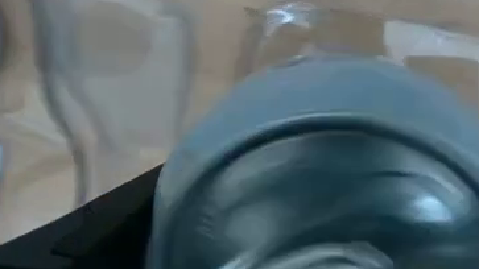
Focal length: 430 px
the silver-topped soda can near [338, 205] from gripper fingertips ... 1.7 inches
